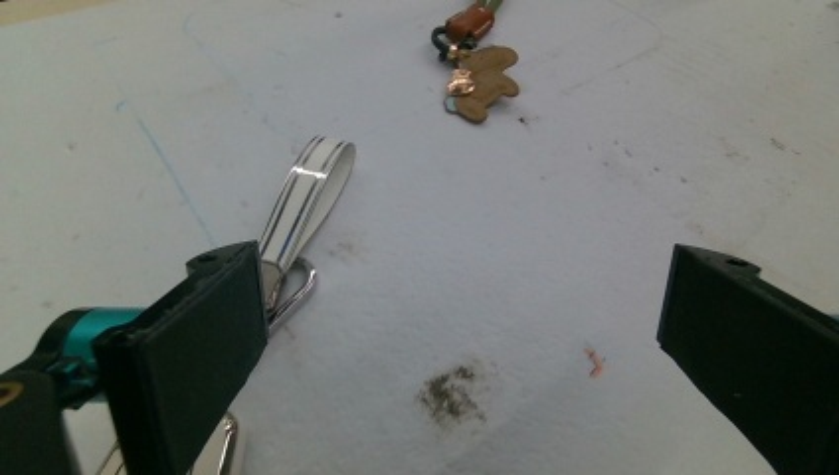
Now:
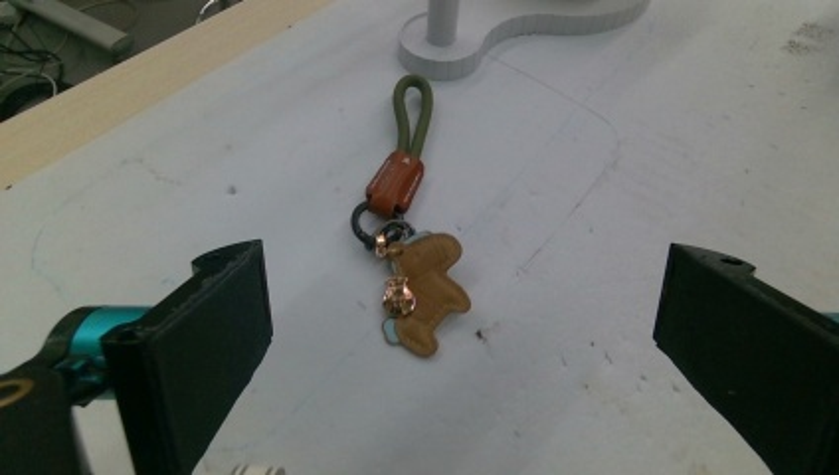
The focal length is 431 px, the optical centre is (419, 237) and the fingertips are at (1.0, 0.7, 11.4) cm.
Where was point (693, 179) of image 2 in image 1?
[725, 67]
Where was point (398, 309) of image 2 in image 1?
[460, 89]
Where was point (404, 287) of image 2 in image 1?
[467, 77]
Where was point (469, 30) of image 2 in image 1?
out of view
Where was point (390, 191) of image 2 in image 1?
[466, 22]
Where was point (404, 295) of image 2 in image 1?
[466, 81]
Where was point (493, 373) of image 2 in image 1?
[529, 142]
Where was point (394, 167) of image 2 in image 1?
[471, 10]
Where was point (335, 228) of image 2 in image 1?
[416, 46]
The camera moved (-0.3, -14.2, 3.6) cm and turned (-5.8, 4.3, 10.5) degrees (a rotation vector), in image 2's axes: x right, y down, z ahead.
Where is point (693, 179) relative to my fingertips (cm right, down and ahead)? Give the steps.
In image 1: (725, 67)
Lens distortion: small
Without the rotation = (725, 67) rotated by (5.8, -4.3, -10.5) degrees = (654, -27)
Parallax in y = -27 - 179 = -206 px
Pixels from centre = -27 - 237 = -264 px
Depth = (focal length * move down - pixels from centre * move ahead) / parallax = (431 * (-14.2) - (-264) * 3.6) / (-206) = (-6120.2 - (-950.4)) / (-206) = -5169.8 / (-206) = 25.1 cm
Right of the camera = (x - centre x) * depth / focal length = (693 - 419) * 25.1 / 431 = 16.0 cm
Down from the camera = (y - centre y) * depth / focal length = (179 - 237) * 25.1 / 431 = -3.4 cm
Offset = (right, down, depth) - fingertips = (16.0, -3.4, 25.1) - (1.0, 0.7, 11.4) = (15.0, -4.1, 13.7) cm
Between the fingers? no
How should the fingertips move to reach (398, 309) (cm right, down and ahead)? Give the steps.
In image 1: (460, 89)
Lens distortion: small
Without the rotation = (460, 89) rotated by (5.8, -4.3, -10.5) degrees = (396, 37)
Parallax in y = 37 - 309 = -272 px
Pixels from centre = 37 - 237 = -200 px
Depth = (focal length * move down - pixels from centre * move ahead) / parallax = (431 * (-14.2) - (-200) * 3.6) / (-272) = (-6120.2 - (-720)) / (-272) = -5400.2 / (-272) = 19.9 cm
Right of the camera = (x - centre x) * depth / focal length = (398 - 419) * 19.9 / 431 = -1.0 cm
Down from the camera = (y - centre y) * depth / focal length = (309 - 237) * 19.9 / 431 = 3.3 cm
Offset = (right, down, depth) - fingertips = (-1.0, 3.3, 19.9) - (1.0, 0.7, 11.4) = (-2.0, 2.6, 8.5) cm
Between the fingers? no
